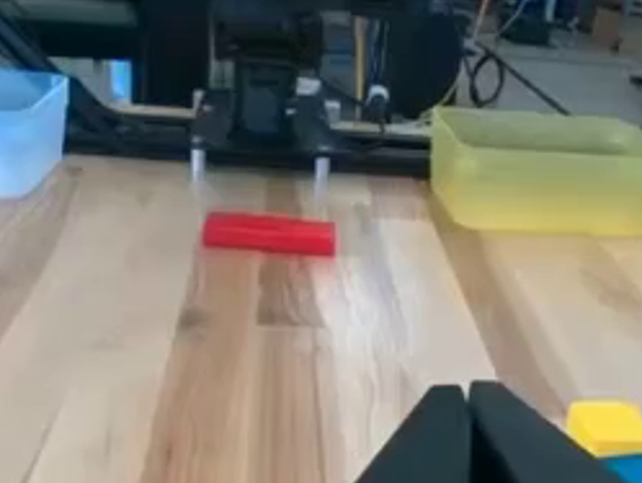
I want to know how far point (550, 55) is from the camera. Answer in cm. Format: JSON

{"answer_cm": 421.2}

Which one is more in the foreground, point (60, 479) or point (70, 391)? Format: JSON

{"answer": "point (60, 479)"}

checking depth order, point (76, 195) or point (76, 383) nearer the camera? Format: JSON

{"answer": "point (76, 383)"}

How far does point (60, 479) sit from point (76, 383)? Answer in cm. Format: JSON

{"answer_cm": 7.2}

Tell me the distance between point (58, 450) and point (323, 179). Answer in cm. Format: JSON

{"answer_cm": 40.6}

